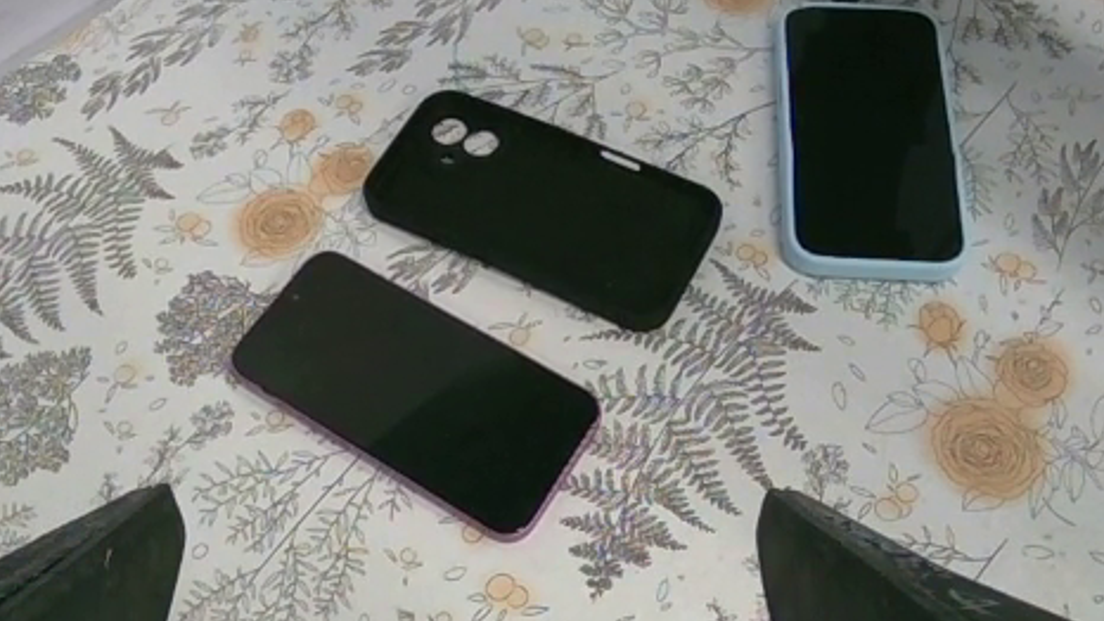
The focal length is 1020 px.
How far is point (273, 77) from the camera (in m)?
0.512
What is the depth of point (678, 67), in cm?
49.4
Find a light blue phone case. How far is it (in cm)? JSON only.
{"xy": [823, 266], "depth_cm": 43.0}
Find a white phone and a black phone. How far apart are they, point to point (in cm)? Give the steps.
White phone: at (873, 190), depth ≈ 43.8 cm
Black phone: at (370, 361), depth ≈ 42.1 cm
Difference across the image ≈ 22.7 cm
Depth difference = 43.8 - 42.1 = 1.7 cm
Total distance = sqrt(difference across the image^2 + depth difference^2) = sqrt(22.7^2 + 1.7^2) = 22.8 cm
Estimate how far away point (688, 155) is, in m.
0.469
